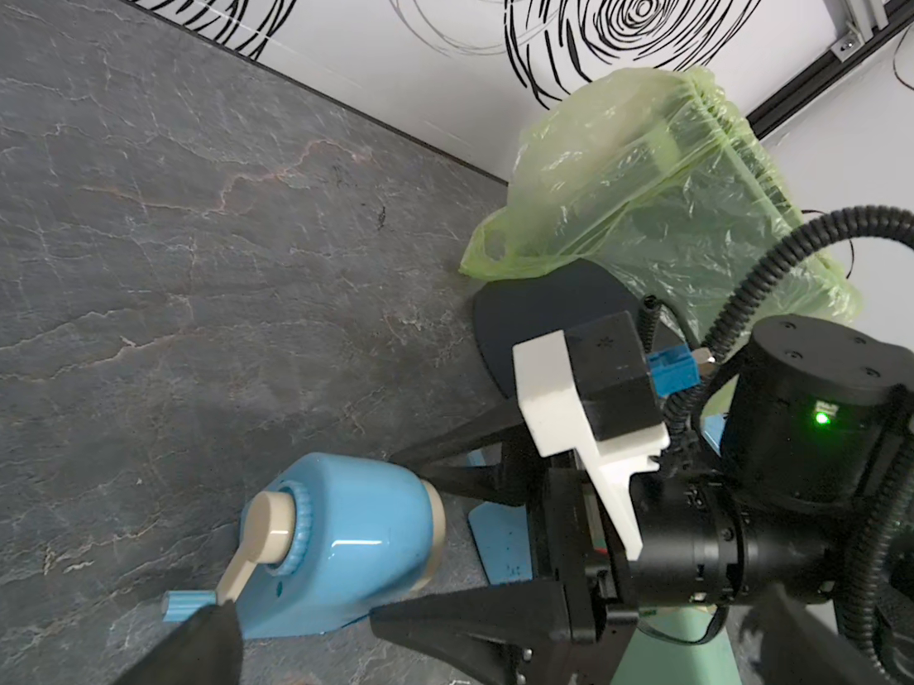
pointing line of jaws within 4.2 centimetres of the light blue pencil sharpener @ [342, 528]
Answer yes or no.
No

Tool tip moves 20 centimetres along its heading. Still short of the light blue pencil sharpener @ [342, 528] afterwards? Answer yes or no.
No

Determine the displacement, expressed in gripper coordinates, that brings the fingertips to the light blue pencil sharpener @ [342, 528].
Left by 6.0 centimetres, down by 8.2 centimetres, forward by 9.7 centimetres

